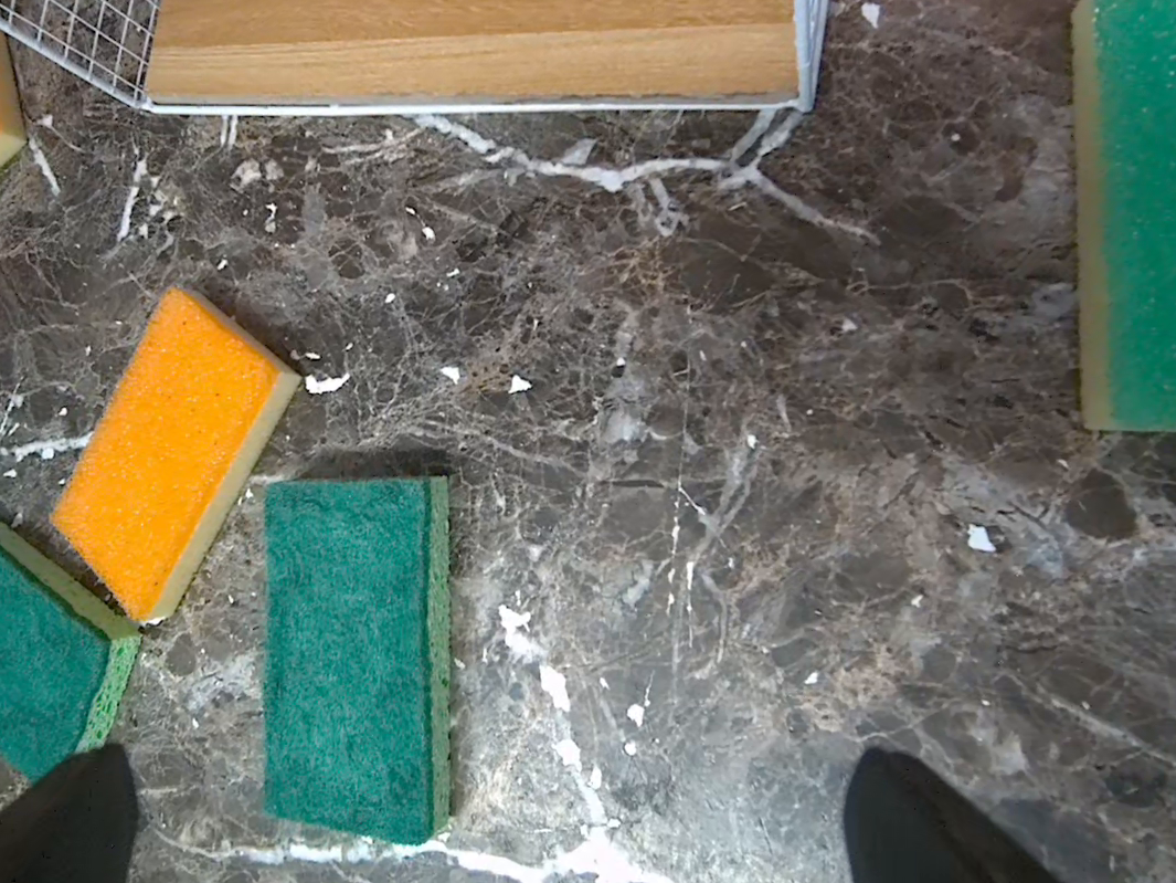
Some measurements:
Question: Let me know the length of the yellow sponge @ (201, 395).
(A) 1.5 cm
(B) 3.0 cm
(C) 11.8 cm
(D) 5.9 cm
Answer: (C)

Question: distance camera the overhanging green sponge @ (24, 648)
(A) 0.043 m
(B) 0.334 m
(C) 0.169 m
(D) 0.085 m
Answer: (B)

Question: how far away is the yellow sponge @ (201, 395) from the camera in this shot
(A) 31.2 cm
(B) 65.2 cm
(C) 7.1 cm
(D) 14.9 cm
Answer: (A)

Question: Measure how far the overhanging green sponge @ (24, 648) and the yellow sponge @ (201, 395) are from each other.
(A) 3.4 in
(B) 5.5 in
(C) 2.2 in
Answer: (B)

